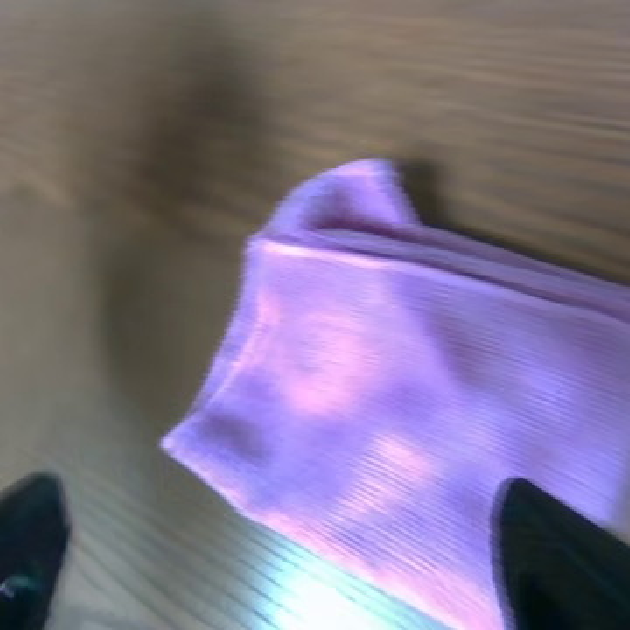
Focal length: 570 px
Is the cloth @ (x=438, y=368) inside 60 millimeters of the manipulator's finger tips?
no

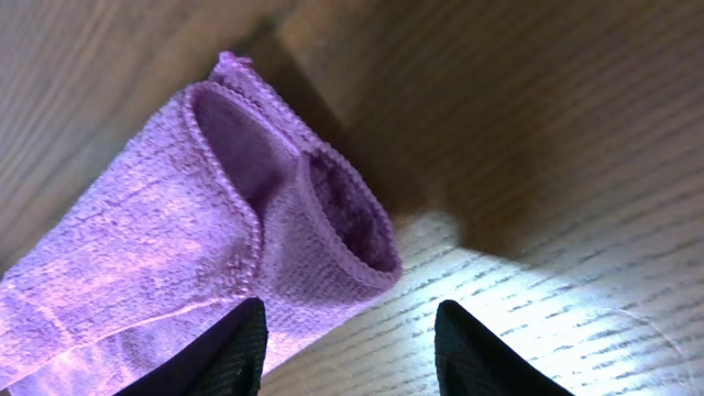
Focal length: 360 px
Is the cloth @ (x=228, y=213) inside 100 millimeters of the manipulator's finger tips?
yes

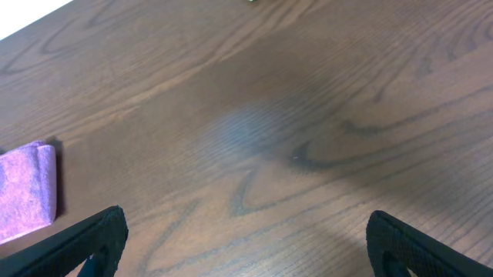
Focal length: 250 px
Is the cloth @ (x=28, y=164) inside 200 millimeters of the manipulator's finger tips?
no

